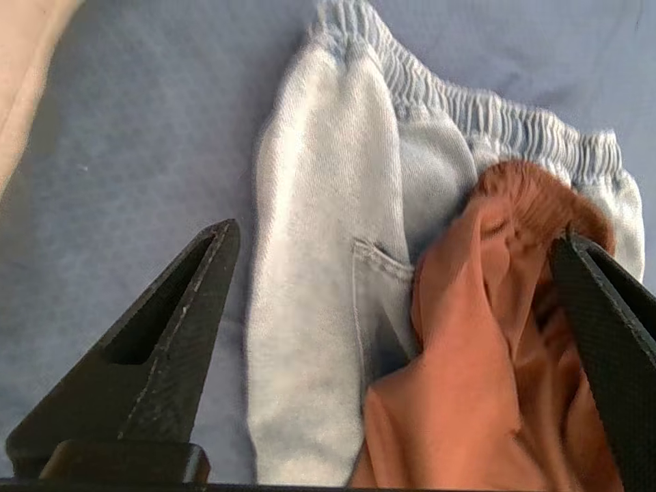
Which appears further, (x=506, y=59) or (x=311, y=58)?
(x=506, y=59)

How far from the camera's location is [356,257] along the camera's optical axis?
257 mm

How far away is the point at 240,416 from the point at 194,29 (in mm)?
209

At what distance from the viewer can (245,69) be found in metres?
0.23

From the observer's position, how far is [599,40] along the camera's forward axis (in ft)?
1.27

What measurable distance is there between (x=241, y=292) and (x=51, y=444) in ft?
0.58

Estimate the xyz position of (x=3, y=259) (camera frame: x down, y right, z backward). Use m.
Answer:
(0.007, -0.159, -0.227)

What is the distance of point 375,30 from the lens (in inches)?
9.78

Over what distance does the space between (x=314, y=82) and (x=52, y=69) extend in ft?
0.44

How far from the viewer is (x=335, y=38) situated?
0.754 ft

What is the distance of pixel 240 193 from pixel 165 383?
164mm

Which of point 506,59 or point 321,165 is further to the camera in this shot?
point 506,59

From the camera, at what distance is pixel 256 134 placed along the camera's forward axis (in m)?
0.24

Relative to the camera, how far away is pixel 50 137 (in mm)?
227

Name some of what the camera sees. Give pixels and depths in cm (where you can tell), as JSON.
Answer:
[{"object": "sweatpants", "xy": [326, 226], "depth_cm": 24.7}, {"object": "shorts", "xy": [470, 355]}]

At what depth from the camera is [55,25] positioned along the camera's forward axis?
23.5cm

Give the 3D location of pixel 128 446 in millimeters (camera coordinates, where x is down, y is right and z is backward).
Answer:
(28, -27, -62)
